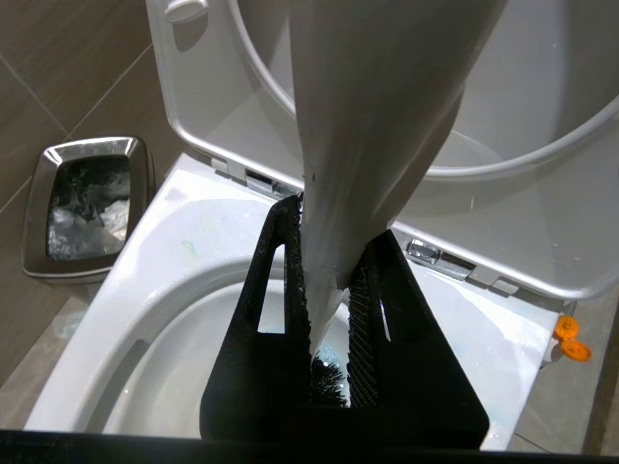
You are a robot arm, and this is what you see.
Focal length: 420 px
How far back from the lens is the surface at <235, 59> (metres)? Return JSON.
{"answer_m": 0.305}
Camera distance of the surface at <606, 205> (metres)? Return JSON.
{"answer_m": 0.271}
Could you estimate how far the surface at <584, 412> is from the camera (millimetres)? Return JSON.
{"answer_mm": 728}
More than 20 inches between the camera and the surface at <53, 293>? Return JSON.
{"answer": true}
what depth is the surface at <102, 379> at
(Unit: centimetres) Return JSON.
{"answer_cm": 37.4}
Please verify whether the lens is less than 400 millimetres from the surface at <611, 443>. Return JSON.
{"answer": false}
